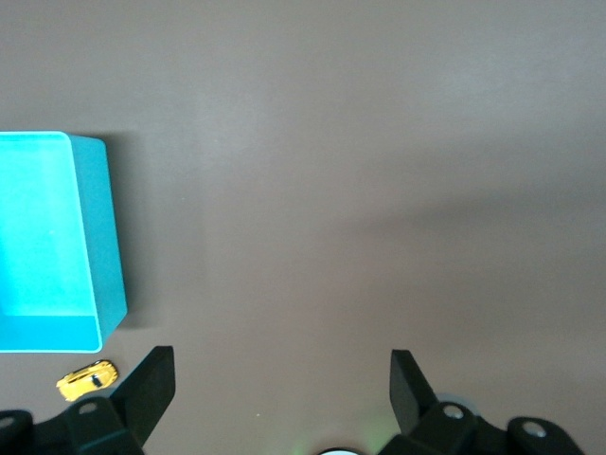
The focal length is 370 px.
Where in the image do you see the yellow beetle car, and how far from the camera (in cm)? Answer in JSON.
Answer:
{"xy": [88, 380], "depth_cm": 64.3}

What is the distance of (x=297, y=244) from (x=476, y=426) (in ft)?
1.669

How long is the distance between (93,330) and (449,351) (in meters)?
0.607

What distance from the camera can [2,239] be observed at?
608 millimetres

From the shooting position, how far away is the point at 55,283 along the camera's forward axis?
2.054ft

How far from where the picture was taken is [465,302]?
0.625 meters

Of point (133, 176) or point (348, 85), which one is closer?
point (348, 85)

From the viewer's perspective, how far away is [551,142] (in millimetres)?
559

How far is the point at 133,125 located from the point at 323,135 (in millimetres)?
292

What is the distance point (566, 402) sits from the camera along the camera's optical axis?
66.9 centimetres

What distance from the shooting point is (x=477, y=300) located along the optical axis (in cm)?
62.4

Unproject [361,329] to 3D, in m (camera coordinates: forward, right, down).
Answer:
(0.639, 0.096, 0.170)

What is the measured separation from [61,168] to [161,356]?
572 millimetres

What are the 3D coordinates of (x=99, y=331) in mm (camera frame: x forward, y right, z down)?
(543, -307, 149)

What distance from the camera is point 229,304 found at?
0.632 meters

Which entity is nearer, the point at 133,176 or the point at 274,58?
the point at 274,58

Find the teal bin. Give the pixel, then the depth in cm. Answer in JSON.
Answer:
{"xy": [109, 246], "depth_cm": 57.6}

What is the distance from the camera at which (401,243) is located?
601mm

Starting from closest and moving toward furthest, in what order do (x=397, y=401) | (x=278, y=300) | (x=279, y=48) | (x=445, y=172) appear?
(x=397, y=401) < (x=279, y=48) < (x=445, y=172) < (x=278, y=300)
